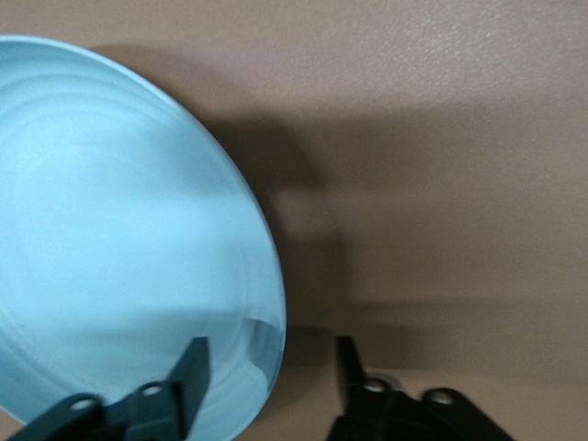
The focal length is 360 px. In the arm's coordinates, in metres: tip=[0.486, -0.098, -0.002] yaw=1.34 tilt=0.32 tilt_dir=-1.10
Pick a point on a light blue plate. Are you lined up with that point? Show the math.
Light blue plate: pixel (138, 250)
Spot straight below the gripper: (272, 351)
Gap right in the image ≈ -0.066 m
Gap up in the image ≈ 0.044 m
Image right, in the arm's axes = (cos(yaw), sin(yaw)) = (cos(1.34), sin(1.34)) = (0.229, 0.973)
Image up, in the arm's axes = (-sin(yaw), cos(yaw)) = (-0.973, 0.229)
Move = gap right * image right + gap up * image up = -0.066 * (0.229, 0.973) + 0.044 * (-0.973, 0.229) = (-0.058, -0.054) m
Goal = tip + move = (0.486, -0.098) + (-0.058, -0.054) = (0.428, -0.152) m
Length of the move = sqrt((-0.058)^2 + (-0.054)^2) = 0.079 m
Lined up (within 0.02 m)? 0.079 >= 0.02, so no
